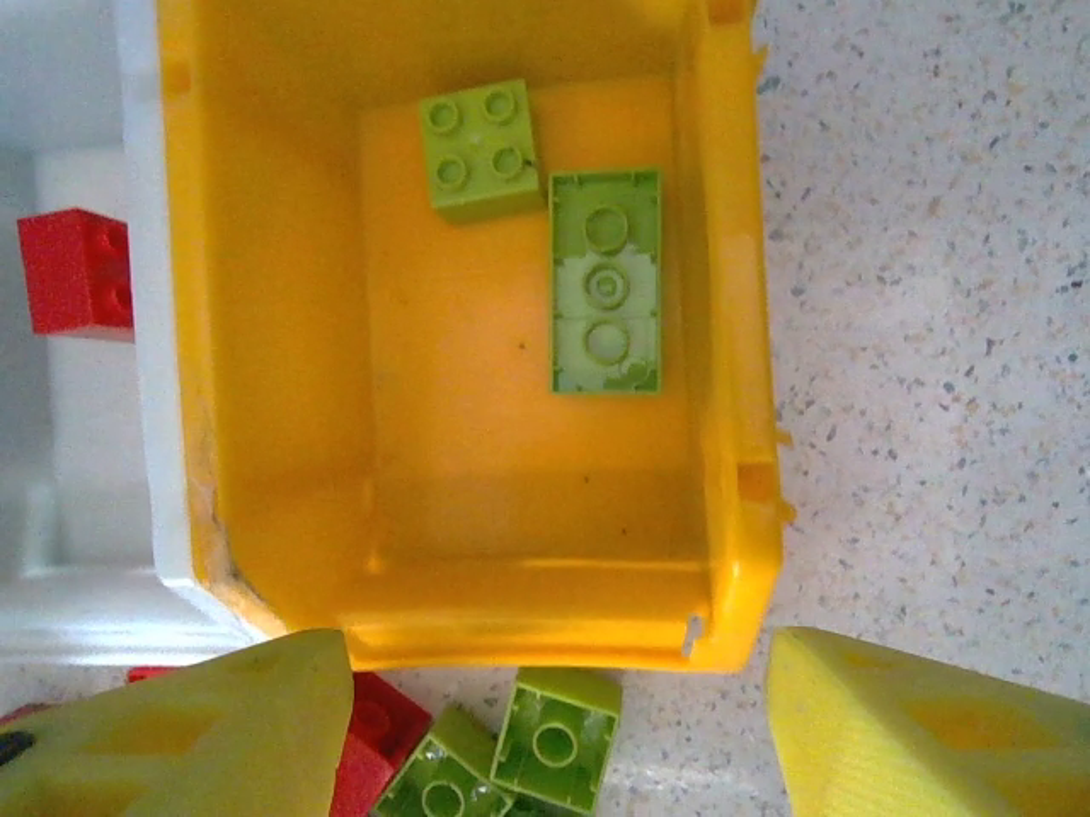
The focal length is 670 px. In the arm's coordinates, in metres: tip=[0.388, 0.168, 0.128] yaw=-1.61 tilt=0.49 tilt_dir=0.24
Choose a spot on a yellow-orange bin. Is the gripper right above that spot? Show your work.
Yellow-orange bin: pixel (511, 588)
Going straight down, the gripper lands at: (610, 531)
Gap right in the picture ≈ -0.025 m
Gap up in the picture ≈ -0.011 m
Picture right, in the arm's axes = (cos(yaw), sin(yaw)) = (cos(-1.61), sin(-1.61)) = (-0.039, -0.999)
Picture up, in the arm's axes = (-sin(yaw), cos(yaw)) = (0.999, -0.039)
Move = gap right × picture right + gap up × picture up = -0.025 × (-0.039, -0.999) + (-0.011) × (0.999, -0.039) = (-0.010, 0.025) m
New position = tip + move = (0.388, 0.168) + (-0.010, 0.025) = (0.378, 0.193) m
Distance to move = √((-0.010)² + 0.025²) = 0.027 m
Lined up (within 0.02 m)? 0.027 ≥ 0.02, so no
